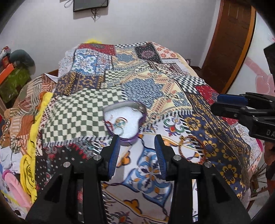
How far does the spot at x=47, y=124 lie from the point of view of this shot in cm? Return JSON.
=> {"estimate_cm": 21.7}
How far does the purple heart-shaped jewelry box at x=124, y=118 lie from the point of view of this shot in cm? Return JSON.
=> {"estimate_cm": 23.2}
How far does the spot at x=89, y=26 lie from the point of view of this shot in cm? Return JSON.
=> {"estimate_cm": 84.8}
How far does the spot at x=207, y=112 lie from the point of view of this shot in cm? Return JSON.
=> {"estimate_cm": 25.1}
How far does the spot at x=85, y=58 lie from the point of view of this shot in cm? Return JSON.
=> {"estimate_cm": 42.9}
